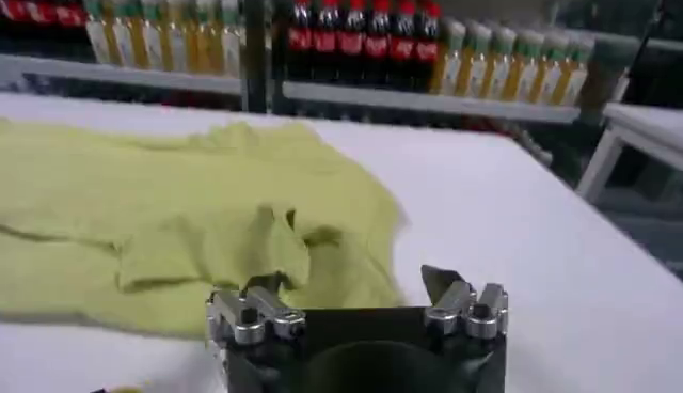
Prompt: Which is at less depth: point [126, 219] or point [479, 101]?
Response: Of point [126, 219] and point [479, 101], the shallower in depth is point [126, 219].

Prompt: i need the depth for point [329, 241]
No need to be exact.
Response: From the viewpoint of this photo, point [329, 241] is 275 millimeters away.

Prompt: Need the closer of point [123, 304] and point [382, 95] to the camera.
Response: Of the two, point [123, 304] and point [382, 95], the one nearest the camera is point [123, 304].

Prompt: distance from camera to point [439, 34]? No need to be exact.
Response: The distance from the camera to point [439, 34] is 992 millimeters.

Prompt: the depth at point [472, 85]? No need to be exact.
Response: The distance from the camera to point [472, 85] comes out to 1029 millimeters.

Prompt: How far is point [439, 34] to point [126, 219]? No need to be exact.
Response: The direct distance between point [439, 34] and point [126, 219] works out to 960 millimeters.

